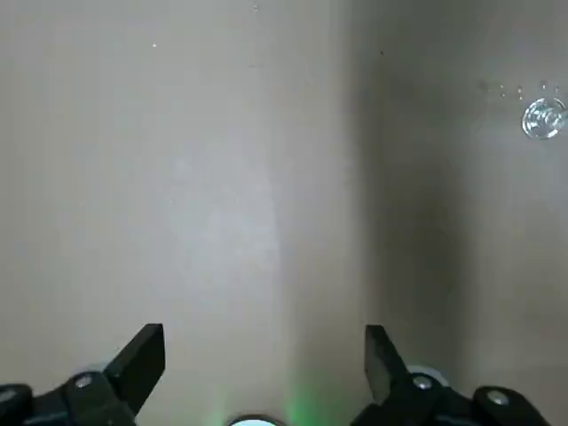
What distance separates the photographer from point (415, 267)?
586mm

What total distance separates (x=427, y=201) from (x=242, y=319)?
37.9 cm

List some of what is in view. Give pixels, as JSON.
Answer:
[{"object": "small glass ring", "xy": [541, 119]}]

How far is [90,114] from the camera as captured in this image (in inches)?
21.06

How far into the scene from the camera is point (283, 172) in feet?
1.803

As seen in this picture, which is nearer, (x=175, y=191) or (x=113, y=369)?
(x=113, y=369)

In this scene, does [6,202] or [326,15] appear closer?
[326,15]

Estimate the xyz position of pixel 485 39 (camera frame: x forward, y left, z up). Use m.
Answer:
(0.487, -0.286, 0.255)

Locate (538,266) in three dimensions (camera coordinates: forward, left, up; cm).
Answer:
(57.8, -42.8, -8.3)

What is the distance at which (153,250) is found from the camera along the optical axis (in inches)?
23.43

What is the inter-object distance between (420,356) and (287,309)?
0.264 meters

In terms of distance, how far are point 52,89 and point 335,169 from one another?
1.491 feet

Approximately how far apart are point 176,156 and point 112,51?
0.177m

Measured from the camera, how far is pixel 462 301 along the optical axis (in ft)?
1.970

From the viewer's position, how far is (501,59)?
0.493m

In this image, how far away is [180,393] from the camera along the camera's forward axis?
67.7 cm

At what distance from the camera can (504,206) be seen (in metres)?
0.552

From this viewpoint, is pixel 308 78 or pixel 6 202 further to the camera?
pixel 6 202
